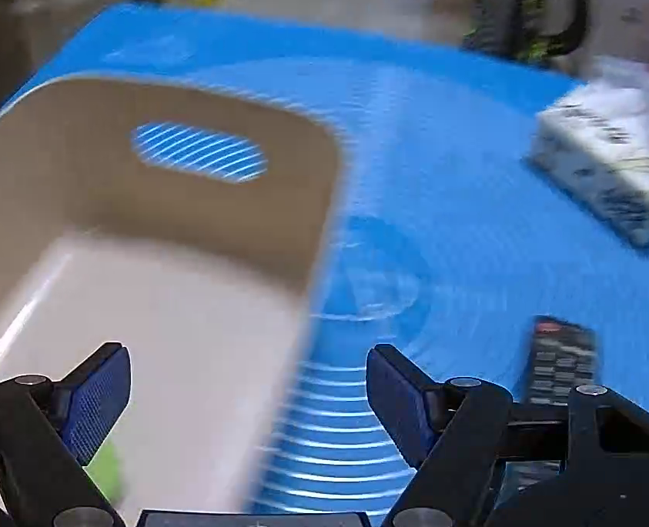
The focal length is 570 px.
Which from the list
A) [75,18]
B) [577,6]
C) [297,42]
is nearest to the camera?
[297,42]

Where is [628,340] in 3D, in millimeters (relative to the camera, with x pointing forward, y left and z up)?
(363, -214, -56)

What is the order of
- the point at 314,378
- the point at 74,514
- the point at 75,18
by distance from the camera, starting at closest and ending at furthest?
the point at 74,514
the point at 314,378
the point at 75,18

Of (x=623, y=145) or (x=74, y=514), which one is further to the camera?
(x=623, y=145)

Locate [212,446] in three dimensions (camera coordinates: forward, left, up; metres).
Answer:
(0.295, 0.058, -0.099)

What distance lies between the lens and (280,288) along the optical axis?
366 mm

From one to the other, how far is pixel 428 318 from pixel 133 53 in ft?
1.34

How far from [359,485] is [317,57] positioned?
424 millimetres

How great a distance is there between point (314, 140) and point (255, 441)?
16.5cm

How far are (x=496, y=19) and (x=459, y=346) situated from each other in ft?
1.55

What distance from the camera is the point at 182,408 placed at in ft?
1.01

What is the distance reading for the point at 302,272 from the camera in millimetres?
361

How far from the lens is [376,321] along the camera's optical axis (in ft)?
1.18

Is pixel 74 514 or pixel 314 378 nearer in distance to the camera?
pixel 74 514

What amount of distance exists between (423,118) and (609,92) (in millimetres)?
174

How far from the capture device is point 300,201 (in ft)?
1.10

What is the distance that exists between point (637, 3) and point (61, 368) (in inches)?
58.12

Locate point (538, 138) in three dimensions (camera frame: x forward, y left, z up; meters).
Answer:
(0.452, -0.181, 0.101)

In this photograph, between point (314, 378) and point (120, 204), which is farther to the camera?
point (120, 204)

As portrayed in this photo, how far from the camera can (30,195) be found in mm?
326

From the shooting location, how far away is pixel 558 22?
4.515 feet

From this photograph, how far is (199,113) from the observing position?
321mm

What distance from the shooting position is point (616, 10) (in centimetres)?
123.5
